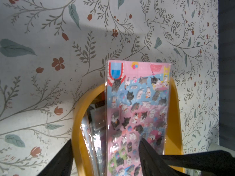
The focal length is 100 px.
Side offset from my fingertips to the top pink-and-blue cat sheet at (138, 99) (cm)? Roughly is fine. Right: 3 centimeters.
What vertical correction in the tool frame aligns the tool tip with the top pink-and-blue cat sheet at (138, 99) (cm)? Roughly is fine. Up: 3 centimeters.
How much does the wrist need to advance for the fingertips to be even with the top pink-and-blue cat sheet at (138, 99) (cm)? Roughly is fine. 3 centimeters.
